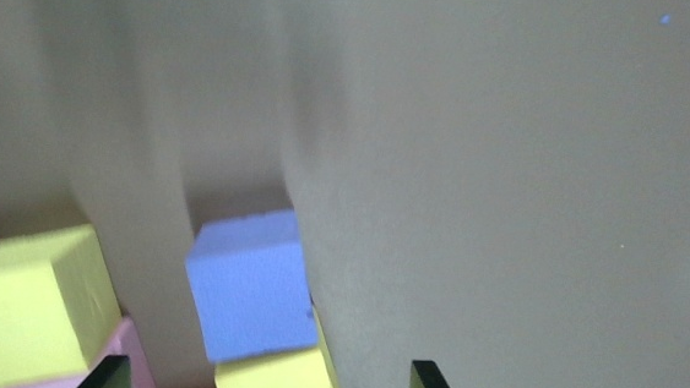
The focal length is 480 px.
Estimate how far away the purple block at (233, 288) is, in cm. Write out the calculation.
Actual span ≈ 5.6 cm
Edge pixels: (194, 296), (305, 276)
Apparent span = sqrt((305 - 194)^2 + (296 - 276)^2) = 113 px
Distance from the camera = focal length * actual span / apparent span = 480 * 5.6 / 113 = 23.8 cm
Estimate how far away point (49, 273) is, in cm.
23.6
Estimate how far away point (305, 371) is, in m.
0.254
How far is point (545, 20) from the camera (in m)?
0.274
